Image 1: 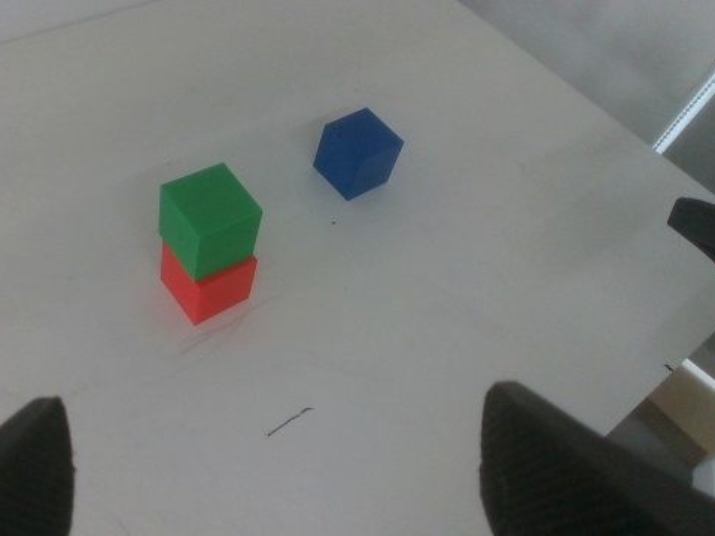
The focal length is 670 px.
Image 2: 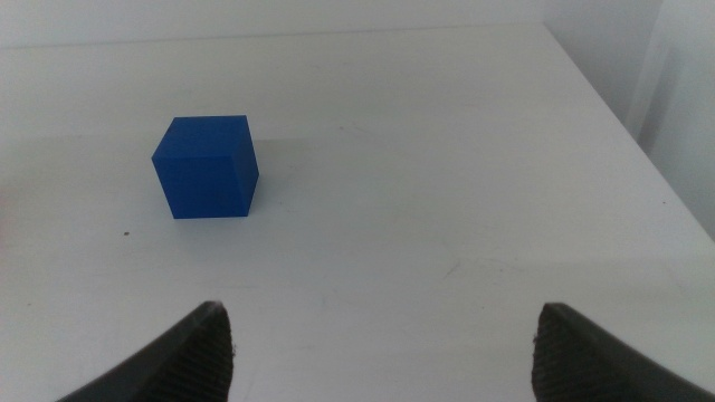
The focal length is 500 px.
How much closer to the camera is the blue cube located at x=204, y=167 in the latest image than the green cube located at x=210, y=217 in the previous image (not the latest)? 11.7 centimeters
